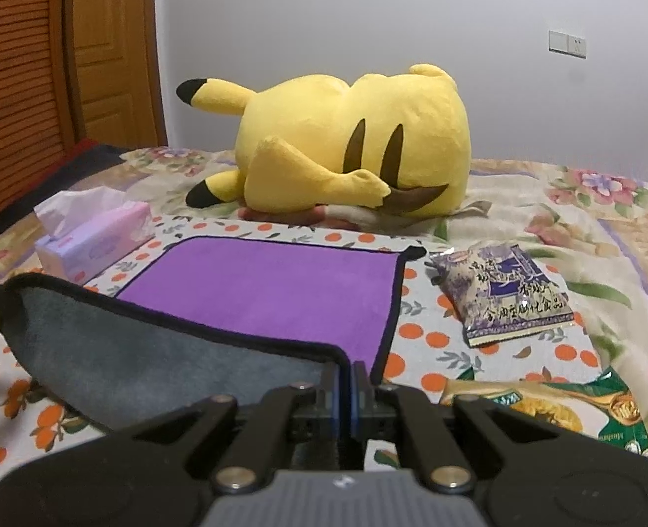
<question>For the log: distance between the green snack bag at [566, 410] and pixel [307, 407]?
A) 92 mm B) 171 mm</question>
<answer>B</answer>
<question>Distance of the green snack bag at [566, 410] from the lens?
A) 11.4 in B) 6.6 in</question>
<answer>B</answer>
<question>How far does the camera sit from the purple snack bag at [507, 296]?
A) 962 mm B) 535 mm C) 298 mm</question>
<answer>C</answer>
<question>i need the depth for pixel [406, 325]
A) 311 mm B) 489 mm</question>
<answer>A</answer>
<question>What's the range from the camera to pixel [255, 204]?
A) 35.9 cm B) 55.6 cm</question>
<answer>B</answer>
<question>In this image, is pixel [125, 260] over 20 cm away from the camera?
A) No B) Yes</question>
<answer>B</answer>
